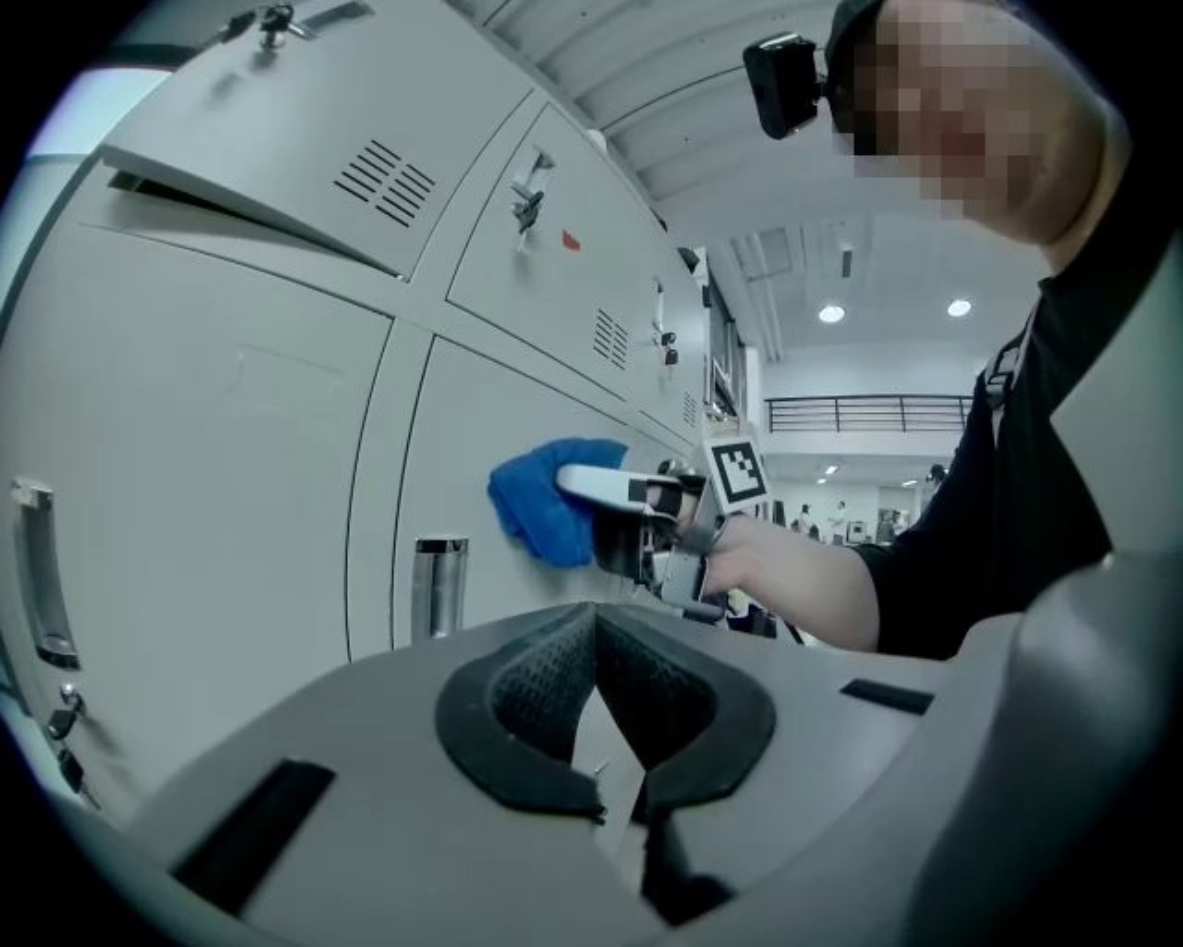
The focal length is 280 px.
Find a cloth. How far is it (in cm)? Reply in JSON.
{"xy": [546, 502], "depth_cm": 21.7}
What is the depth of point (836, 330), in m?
3.973
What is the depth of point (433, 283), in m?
0.171
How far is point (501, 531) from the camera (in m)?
0.232
